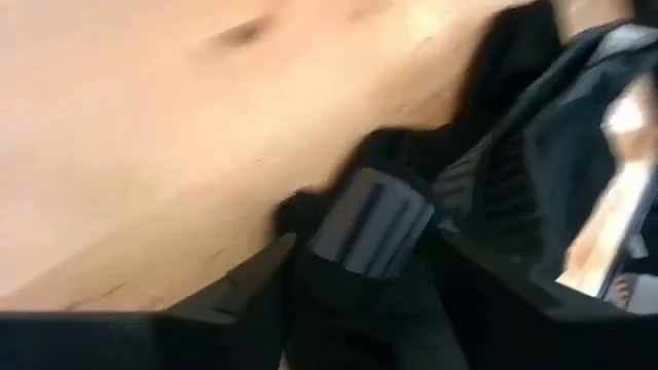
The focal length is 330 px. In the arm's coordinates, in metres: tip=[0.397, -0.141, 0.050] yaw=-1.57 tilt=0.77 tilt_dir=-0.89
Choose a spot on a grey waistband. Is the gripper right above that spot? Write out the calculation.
Grey waistband: at (375, 222)
Spot straight below the gripper: (362, 246)
Error right in the image ~ -0.006 m (measured in the arm's xy plane; from this camera angle, the point appears right of the landing spot)
Error up in the image ~ 0.008 m
Image right, in the arm's axes = (cos(yaw), sin(yaw)) = (cos(-1.57), sin(-1.57)) = (0.001, -1.000)
Image up, in the arm's axes = (-sin(yaw), cos(yaw)) = (1.000, 0.001)
Move = error right * image right + error up * image up = -0.006 * (0.001, -1.000) + 0.008 * (1.000, 0.001) = (0.008, 0.006) m
New position = tip + move = (0.397, -0.141) + (0.008, 0.006) = (0.405, -0.135) m
Distance to move = sqrt(0.008**2 + 0.006**2) = 0.010 m
Lined up (within 0.02 m)? 0.010 < 0.02, so yes
